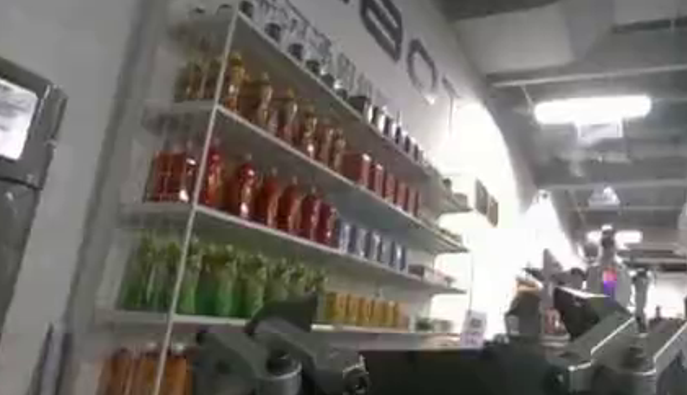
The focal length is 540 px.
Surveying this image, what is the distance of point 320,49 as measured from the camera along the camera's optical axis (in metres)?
2.97

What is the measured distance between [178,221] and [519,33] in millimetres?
4141

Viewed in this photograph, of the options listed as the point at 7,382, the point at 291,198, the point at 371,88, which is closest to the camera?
the point at 7,382

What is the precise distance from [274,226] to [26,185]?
150.7 cm

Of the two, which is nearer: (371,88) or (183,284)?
(183,284)

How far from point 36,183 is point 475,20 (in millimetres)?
4674

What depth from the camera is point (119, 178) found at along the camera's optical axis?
71.81 inches

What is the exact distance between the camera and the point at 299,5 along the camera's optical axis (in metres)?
2.80

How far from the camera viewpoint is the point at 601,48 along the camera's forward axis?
17.828ft

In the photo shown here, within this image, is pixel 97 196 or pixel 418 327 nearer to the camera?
pixel 97 196

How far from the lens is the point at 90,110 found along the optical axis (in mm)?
1796

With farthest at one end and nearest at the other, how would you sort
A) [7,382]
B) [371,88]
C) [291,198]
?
[371,88]
[291,198]
[7,382]

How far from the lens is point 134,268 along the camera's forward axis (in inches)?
72.43

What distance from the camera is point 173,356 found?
1.72m

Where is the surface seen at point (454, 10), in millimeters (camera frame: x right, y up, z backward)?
(1035, 1735, -4866)

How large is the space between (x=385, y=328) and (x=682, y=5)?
13.533ft

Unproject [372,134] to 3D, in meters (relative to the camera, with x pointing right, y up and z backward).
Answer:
(0.159, 0.324, -2.778)

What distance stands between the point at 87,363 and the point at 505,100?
5926 millimetres

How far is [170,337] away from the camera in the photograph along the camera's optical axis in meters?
1.76

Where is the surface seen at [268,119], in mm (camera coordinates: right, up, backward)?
(-279, 298, -2114)

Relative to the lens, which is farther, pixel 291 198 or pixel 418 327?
pixel 418 327

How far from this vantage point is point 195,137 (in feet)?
6.25

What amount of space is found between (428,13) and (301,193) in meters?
2.72
